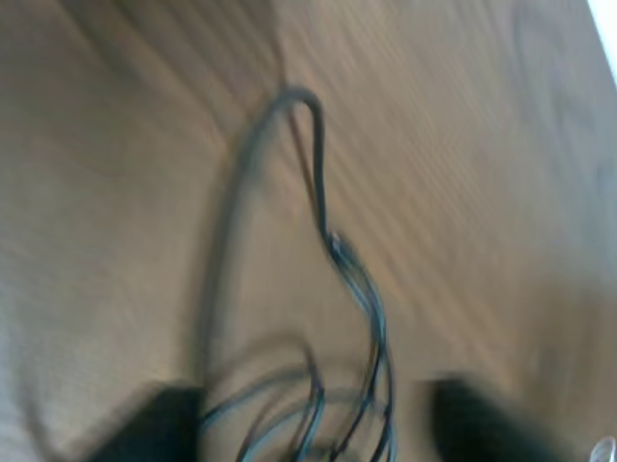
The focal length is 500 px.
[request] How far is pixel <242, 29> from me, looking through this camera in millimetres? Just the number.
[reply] 237
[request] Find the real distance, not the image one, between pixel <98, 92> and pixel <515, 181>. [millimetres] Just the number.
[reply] 348
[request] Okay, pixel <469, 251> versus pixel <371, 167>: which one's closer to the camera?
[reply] pixel <371, 167>
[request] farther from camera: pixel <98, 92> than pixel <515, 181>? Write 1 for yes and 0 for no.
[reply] 0
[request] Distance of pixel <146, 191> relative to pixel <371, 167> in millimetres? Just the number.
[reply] 145
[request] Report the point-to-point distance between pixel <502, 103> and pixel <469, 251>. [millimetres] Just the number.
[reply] 122
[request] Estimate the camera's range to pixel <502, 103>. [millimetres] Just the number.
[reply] 396
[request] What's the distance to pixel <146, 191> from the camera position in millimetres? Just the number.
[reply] 219
